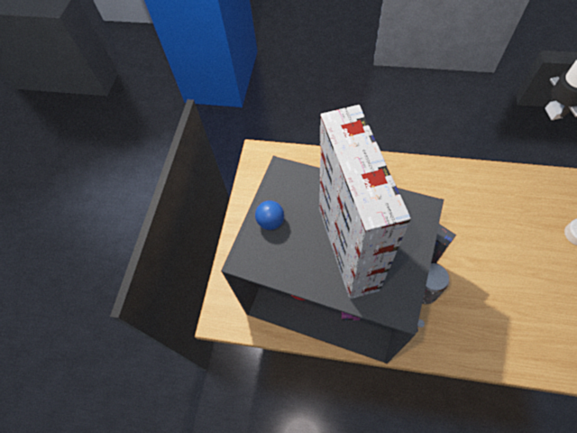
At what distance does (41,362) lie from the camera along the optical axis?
1.737 metres

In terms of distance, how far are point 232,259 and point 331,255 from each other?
7.49 inches

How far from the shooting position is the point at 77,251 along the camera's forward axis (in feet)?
6.476

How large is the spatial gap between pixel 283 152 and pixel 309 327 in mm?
553

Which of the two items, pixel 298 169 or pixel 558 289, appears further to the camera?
pixel 558 289

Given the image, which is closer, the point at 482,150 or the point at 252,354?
the point at 252,354

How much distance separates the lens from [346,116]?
0.578 metres

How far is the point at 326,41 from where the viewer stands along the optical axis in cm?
255.9

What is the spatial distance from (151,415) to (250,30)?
1991mm

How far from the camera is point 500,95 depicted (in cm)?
227.1

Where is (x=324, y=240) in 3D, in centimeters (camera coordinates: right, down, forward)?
(6.9, 4.6, 80.0)

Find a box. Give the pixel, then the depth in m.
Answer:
(359,201), 0.513 m

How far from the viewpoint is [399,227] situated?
1.686ft

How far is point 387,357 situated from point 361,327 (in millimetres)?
100

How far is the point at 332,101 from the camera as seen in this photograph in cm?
232.3

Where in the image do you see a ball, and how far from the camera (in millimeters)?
(270, 215), 772 millimeters

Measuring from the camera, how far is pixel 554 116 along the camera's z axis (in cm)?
112.4

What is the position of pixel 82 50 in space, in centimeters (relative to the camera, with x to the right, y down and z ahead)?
(-108.9, -87.9, 217.7)

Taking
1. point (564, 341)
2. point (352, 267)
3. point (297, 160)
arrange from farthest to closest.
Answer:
point (297, 160)
point (564, 341)
point (352, 267)
